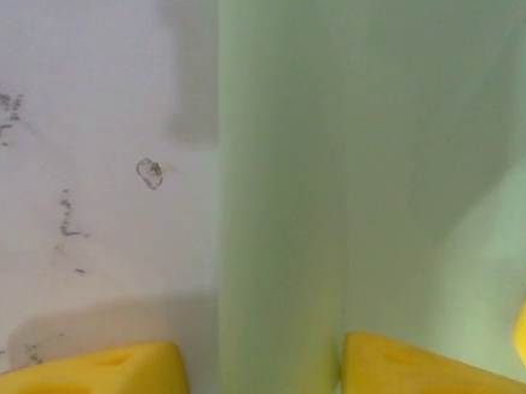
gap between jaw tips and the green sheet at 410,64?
Estimated at 0.065 meters.
